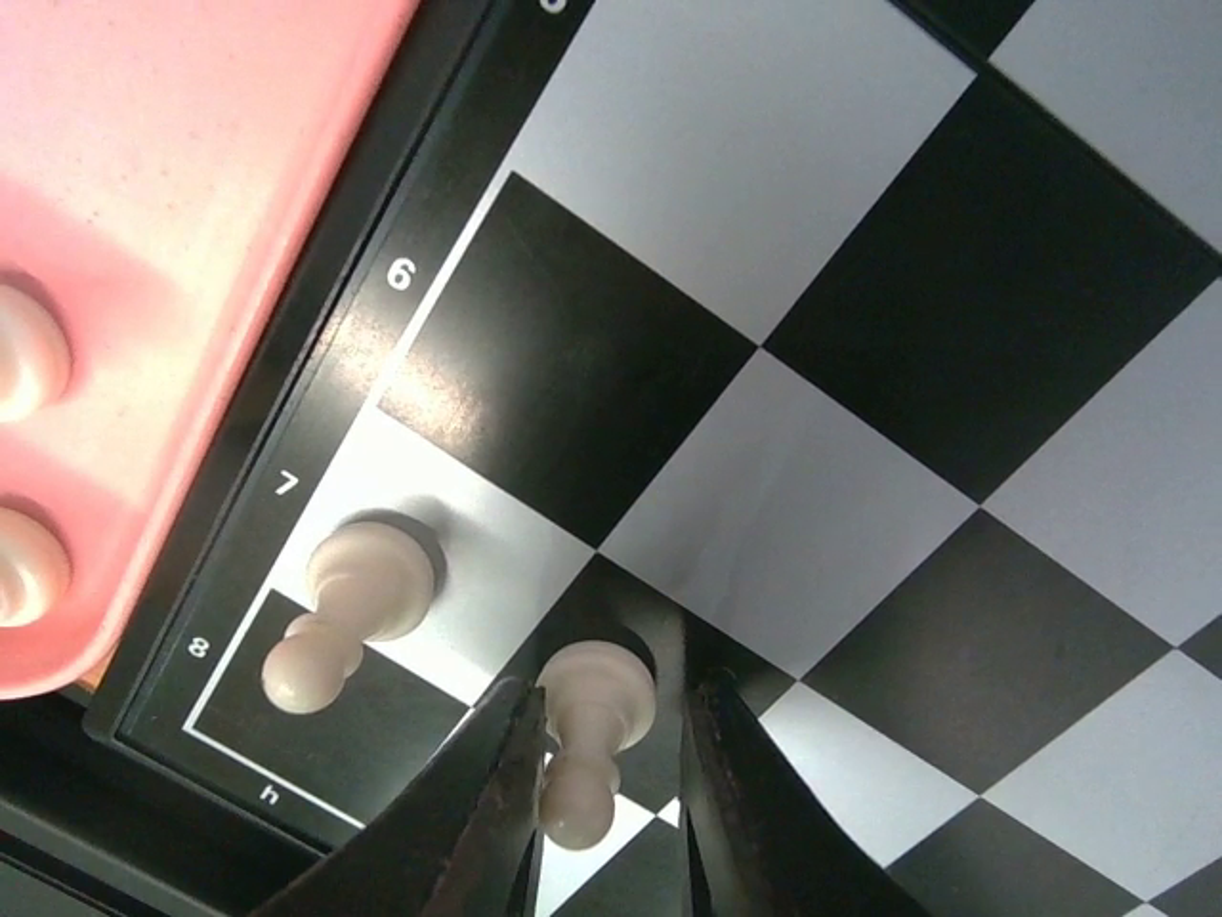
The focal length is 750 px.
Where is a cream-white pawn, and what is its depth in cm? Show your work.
Position in the image: (600, 688)
Edges: (595, 640), (600, 839)
Size in pixels = sqrt((600 - 595)^2 + (839 - 640)^2) = 199 px
Actual size ≈ 2.4 cm
Depth = focal length * actual size / size in pixels = 750 * 2.4 / 199 = 9.0 cm
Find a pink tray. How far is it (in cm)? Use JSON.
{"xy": [176, 134], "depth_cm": 9.0}
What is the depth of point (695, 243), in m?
0.077
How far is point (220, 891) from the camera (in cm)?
16.1
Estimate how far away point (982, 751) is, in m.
0.098
